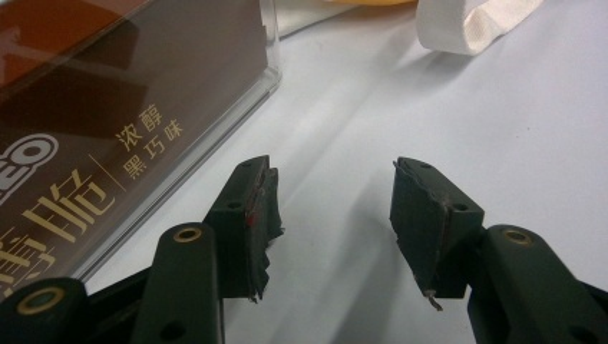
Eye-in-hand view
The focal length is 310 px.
(1) I want to know how far the point at (347, 106) is from the camera. Give it in centimetres. Answer in JSON.
Solution: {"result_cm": 14.3}
(2) What's the extra depth of the point at (158, 204) beyond the point at (98, 139) (centimetres)? Answer in JSON.
Solution: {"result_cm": 3.1}
(3) From where this photo was taken, how far away is the point at (22, 49) (centimetres)? Answer in JSON.
Solution: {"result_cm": 6.4}
(4) The point at (270, 323) from the point at (22, 49), distance (centimetres)? Answer in JSON.
Solution: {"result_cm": 9.2}
(5) Now determine: the point at (40, 225) or the point at (161, 138), which is farther from the camera? Answer in JSON.
Solution: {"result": "point at (161, 138)"}
(6) For this image, determine the depth of the point at (270, 323). Give it in centimetres. Answer in JSON.
Solution: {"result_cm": 9.5}
